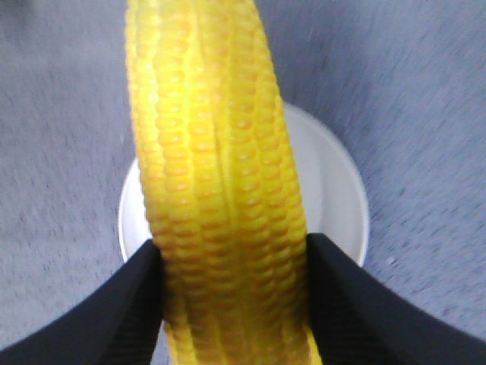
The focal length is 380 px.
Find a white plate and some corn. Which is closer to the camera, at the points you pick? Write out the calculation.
White plate: pixel (331, 184), depth ≈ 26.8 cm
Corn: pixel (218, 175), depth ≈ 9.0 cm
Comparison: 9.0 < 26.8
Closer to the camera: corn
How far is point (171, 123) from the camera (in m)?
0.092
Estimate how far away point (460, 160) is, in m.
0.263
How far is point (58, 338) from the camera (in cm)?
6.7
